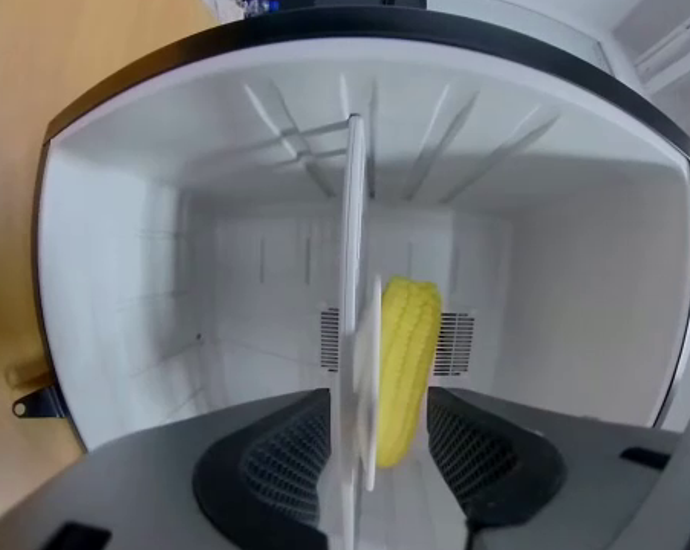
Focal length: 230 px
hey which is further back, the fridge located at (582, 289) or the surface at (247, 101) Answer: The fridge located at (582, 289)
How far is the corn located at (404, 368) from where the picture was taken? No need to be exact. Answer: 12 cm
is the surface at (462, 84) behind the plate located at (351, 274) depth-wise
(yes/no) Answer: No
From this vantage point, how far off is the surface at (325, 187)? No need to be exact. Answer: 21 cm
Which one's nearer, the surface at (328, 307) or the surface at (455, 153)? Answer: The surface at (455, 153)
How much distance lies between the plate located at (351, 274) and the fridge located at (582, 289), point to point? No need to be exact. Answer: 18 cm
